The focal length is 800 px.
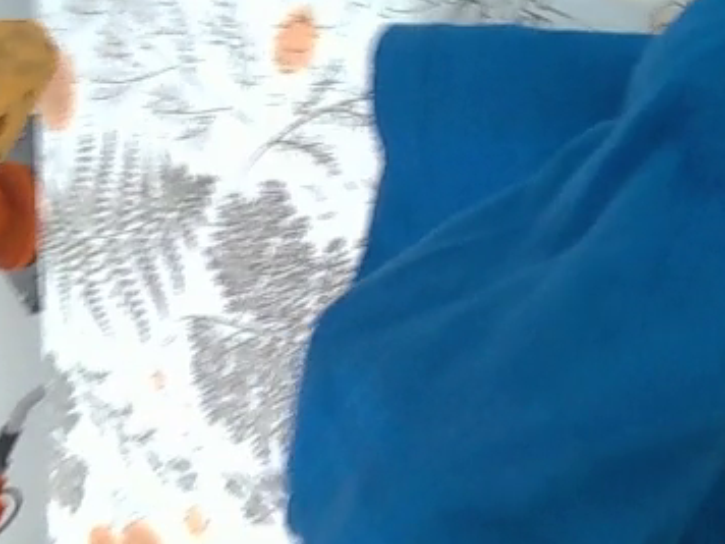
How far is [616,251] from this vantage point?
0.112 meters

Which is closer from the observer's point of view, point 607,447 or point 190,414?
point 607,447

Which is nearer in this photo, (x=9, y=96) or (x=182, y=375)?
(x=9, y=96)

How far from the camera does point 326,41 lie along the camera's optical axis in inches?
10.82

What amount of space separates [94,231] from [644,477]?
33.0 cm

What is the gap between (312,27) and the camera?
27.9 cm

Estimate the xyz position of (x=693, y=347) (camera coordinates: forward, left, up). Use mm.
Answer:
(105, -42, -10)

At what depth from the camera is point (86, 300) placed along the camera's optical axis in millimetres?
396

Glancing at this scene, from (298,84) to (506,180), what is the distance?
0.105 metres

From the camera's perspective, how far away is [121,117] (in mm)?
362

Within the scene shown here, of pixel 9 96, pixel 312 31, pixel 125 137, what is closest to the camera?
pixel 9 96

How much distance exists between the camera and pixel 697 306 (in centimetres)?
10.7

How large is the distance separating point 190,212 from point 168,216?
0.62 inches

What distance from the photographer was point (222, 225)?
1.043 feet

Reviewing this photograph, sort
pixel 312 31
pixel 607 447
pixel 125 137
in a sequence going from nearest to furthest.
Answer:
pixel 607 447
pixel 312 31
pixel 125 137

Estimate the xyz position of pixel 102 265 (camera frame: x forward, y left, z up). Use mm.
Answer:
(382, 126, 3)

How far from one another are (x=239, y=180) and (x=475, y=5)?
4.52 inches

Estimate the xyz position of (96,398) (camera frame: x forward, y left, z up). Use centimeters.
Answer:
(39.7, 13.6, -6.4)

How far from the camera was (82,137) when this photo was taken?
38.6 cm

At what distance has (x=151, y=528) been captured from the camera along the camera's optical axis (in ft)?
1.212

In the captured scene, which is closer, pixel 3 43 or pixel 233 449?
pixel 3 43

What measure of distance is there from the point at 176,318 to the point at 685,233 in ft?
0.871

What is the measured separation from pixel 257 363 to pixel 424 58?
13.9 centimetres
